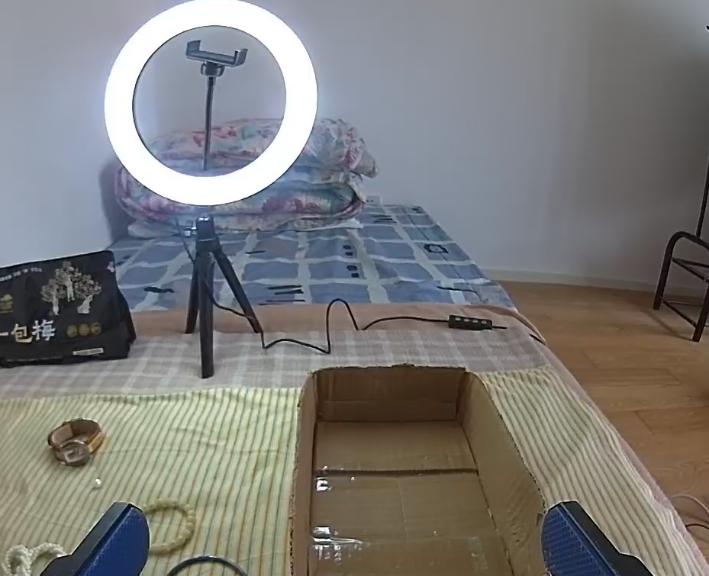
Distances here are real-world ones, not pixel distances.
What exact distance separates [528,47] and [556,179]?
1.855 ft

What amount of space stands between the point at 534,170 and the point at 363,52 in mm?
817

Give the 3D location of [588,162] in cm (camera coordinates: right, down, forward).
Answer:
(98.4, -56.7, 178.2)

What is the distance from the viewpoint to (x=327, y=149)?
1.242 metres

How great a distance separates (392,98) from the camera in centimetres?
168.0

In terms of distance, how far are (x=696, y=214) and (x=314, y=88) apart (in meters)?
2.185

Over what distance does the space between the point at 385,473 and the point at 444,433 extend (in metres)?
0.085

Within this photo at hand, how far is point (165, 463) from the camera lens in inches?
16.00

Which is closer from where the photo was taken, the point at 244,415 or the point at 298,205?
the point at 244,415

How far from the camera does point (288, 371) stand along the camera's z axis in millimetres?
580

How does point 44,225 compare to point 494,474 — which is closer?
point 494,474

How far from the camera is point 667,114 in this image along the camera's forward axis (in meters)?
1.685

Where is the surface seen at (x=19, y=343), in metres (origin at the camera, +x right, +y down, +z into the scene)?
(-0.488, 0.060, 0.557)

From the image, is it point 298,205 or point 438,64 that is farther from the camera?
point 438,64

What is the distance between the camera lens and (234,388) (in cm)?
52.0

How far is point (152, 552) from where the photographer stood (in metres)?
0.304

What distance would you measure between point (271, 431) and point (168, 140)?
105.6 centimetres

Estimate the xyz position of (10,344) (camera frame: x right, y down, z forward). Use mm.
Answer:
(-504, 60, 553)

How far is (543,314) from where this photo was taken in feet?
5.395

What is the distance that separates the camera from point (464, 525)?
34.0cm

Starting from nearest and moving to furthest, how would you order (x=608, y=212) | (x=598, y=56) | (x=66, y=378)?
1. (x=66, y=378)
2. (x=598, y=56)
3. (x=608, y=212)

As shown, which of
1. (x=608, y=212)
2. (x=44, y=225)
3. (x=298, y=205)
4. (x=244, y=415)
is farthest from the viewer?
(x=608, y=212)

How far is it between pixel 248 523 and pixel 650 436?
1043 millimetres
